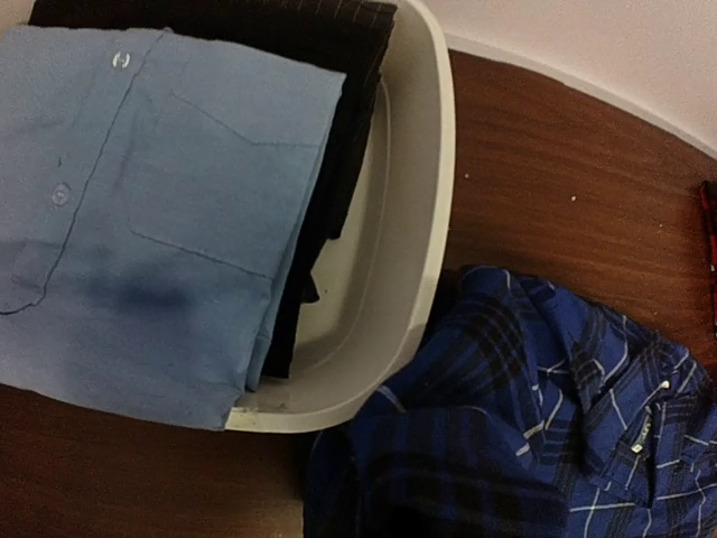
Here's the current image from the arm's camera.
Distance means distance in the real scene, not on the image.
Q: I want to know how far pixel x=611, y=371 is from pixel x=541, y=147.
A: 0.201 m
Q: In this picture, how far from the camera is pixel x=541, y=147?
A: 0.299 m
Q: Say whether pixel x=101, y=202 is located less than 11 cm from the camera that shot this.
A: no
